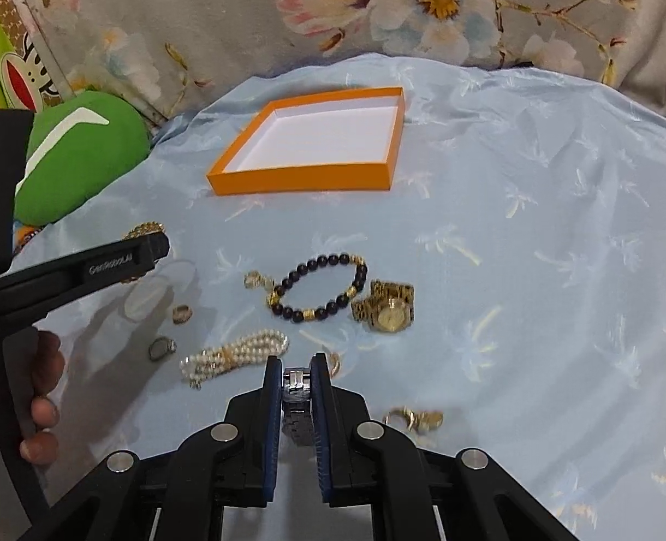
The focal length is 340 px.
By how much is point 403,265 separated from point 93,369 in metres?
0.256

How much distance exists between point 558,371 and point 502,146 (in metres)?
0.279

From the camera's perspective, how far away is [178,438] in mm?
166

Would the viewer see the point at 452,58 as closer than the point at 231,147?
No

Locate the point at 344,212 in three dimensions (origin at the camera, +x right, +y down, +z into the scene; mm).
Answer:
(10, -52, 301)

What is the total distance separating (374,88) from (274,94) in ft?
0.567

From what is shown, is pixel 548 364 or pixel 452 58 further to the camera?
pixel 452 58

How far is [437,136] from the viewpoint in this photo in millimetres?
378

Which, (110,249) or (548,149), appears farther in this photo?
(548,149)

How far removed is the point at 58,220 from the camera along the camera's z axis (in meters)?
0.483

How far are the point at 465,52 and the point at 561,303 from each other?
1.596 feet

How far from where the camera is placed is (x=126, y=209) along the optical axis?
41.0 centimetres

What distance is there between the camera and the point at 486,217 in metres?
0.262

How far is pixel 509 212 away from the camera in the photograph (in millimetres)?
262

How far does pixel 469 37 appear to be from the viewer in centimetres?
43.6

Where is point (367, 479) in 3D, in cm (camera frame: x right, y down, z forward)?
(0.9, 4.7, 6.6)

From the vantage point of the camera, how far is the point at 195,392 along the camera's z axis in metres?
0.189
